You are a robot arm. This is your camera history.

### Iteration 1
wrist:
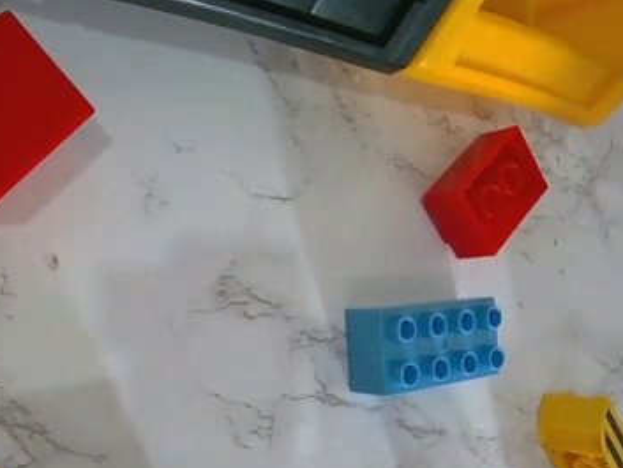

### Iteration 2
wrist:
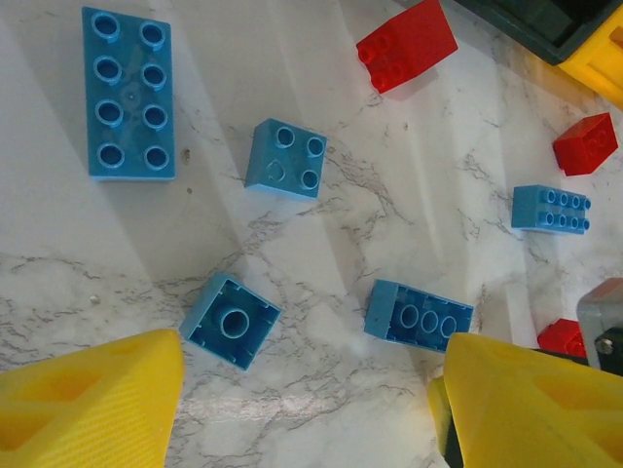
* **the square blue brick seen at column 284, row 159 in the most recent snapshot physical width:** 4 centimetres
